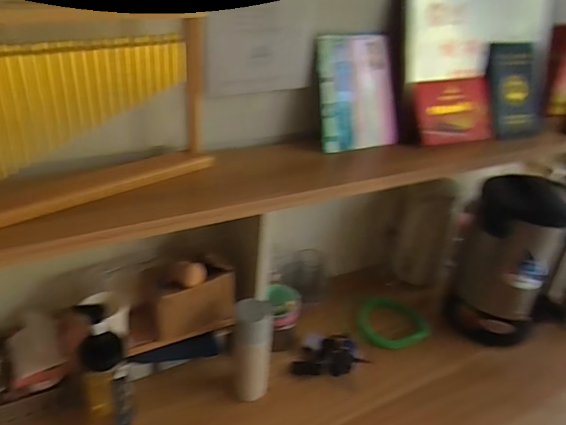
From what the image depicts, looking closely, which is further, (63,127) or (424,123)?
(424,123)

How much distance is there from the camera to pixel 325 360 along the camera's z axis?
86.8cm

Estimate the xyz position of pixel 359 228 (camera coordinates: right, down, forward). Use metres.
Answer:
(0.185, 0.038, 1.101)

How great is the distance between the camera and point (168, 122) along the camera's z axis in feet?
2.621

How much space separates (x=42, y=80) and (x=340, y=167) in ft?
1.763

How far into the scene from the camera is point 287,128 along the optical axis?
86.7 cm

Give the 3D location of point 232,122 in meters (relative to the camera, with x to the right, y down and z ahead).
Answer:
(-0.092, -0.165, 0.835)

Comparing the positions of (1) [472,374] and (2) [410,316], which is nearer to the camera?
(1) [472,374]

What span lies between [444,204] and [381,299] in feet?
0.907

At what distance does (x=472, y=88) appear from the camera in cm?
99.3

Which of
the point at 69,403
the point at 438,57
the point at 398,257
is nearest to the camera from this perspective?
the point at 69,403

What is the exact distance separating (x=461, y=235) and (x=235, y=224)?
1.749 ft

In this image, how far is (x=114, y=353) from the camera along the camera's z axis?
687 millimetres

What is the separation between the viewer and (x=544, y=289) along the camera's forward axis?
2.948ft

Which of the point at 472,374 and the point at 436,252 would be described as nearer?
the point at 472,374

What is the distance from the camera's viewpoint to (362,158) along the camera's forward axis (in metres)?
0.898

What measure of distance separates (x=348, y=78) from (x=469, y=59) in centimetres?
31.1

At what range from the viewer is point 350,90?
0.872m

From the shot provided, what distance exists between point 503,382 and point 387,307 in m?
0.294

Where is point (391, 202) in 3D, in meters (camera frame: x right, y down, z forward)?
(0.257, -0.023, 1.071)

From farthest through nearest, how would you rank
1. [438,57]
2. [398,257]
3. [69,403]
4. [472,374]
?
[398,257]
[438,57]
[472,374]
[69,403]

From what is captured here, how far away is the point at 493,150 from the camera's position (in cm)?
100.6

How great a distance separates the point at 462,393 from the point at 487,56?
27.20 inches
